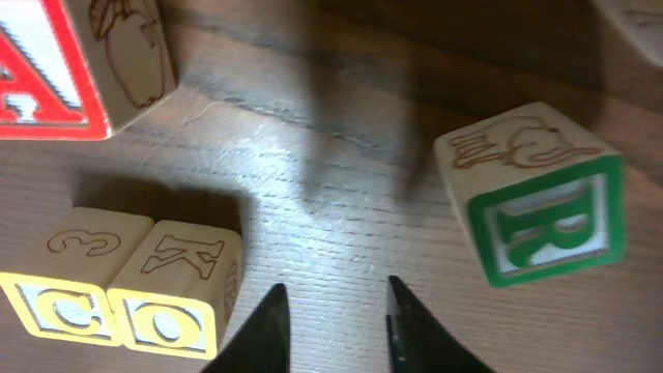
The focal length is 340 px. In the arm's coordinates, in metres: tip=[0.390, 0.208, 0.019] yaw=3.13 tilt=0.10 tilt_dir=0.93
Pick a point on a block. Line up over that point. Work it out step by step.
Block: pixel (532, 171)
Where the gripper would land: (332, 246)
Gap right in the picture ≈ 0.042 m
Gap up in the picture ≈ 0.046 m
Picture right, in the arm's axes = (cos(yaw), sin(yaw)) = (cos(3.13), sin(3.13)) = (-1.000, 0.012)
Picture up, in the arm's axes = (-sin(yaw), cos(yaw)) = (-0.012, -1.000)
Move = gap right × picture right + gap up × picture up = 0.042 × (-1.000, 0.012) + 0.046 × (-0.012, -1.000) = (-0.043, -0.045) m
New position = tip + move = (0.390, 0.208) + (-0.043, -0.045) = (0.347, 0.163) m
Distance to move = √((-0.043)² + (-0.045)²) = 0.062 m
Lined up before moving (within 0.02 m)? 0.062 ≥ 0.02, so no
